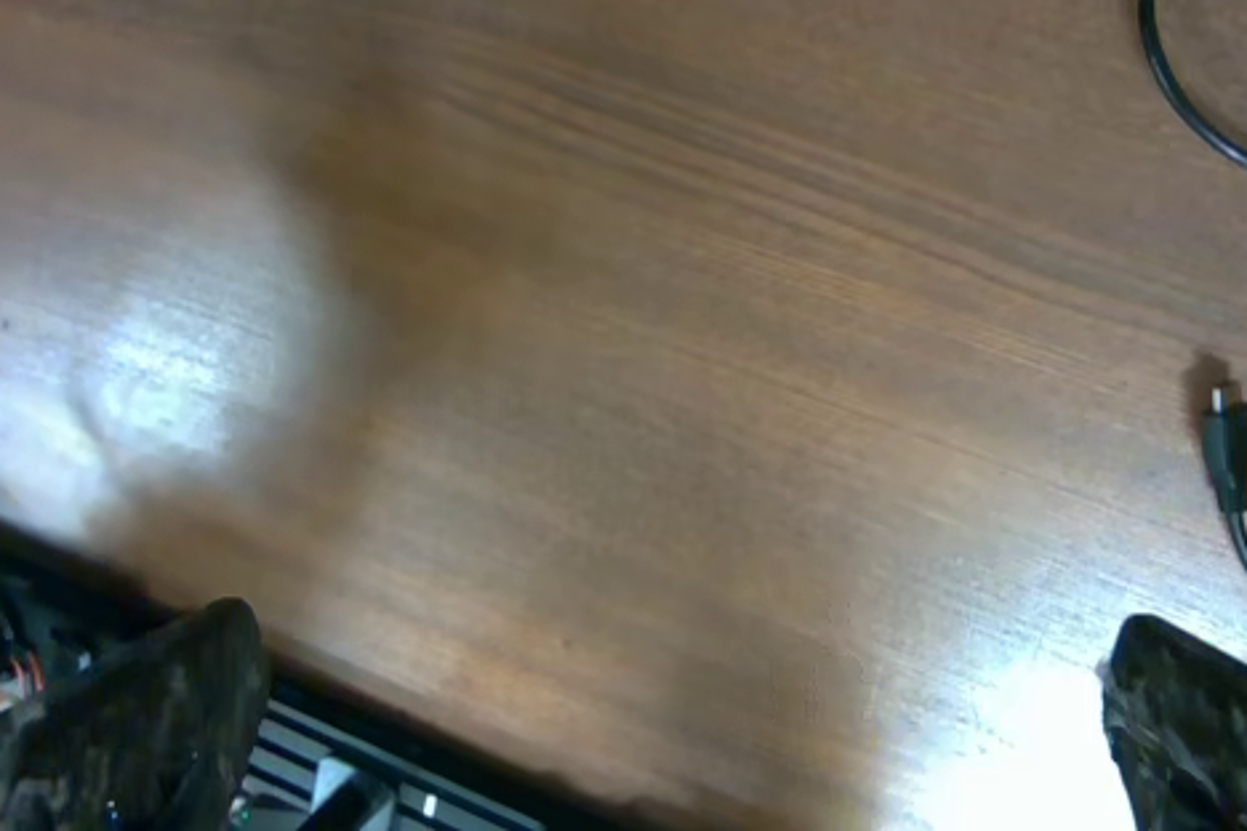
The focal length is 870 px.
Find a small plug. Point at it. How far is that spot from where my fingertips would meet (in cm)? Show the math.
Where the fingertips would meet: at (692, 665), depth ≈ 9.5 cm
Small plug: at (1229, 414), depth ≈ 33.8 cm
Ahead = object depth - fingertip depth = 33.8 - 9.5 = 24.3 cm
Right of the fingertips ≈ 21.0 cm
Down from the fingertips ≈ -0.9 cm
Total distance = sqrt(ahead^2 + right^2 + down^2) = sqrt(24.3^2 + 21.0^2 + (-0.9)^2) = 32.1 cm
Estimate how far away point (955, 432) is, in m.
0.369
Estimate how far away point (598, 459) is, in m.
0.412
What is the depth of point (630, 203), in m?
0.386
